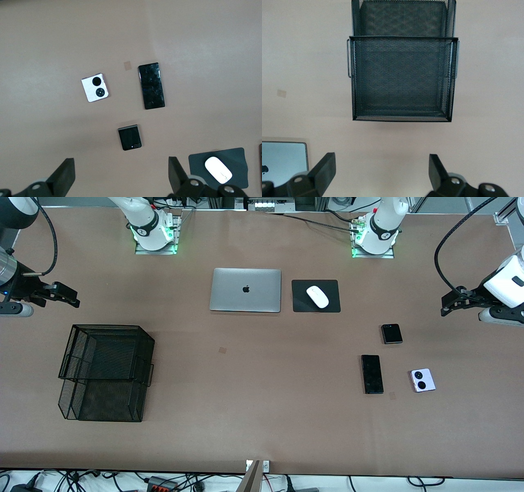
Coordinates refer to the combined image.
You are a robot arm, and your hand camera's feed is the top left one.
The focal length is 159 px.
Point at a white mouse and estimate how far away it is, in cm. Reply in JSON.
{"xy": [217, 170], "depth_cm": 56.5}
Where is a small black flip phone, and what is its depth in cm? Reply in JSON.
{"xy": [130, 137], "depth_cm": 57.1}
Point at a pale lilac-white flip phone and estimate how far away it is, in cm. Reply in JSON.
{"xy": [95, 87], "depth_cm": 56.0}
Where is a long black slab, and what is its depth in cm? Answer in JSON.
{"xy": [152, 85], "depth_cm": 56.1}
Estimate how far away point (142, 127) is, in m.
0.582
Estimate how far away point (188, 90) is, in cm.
56.4
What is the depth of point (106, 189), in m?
0.609
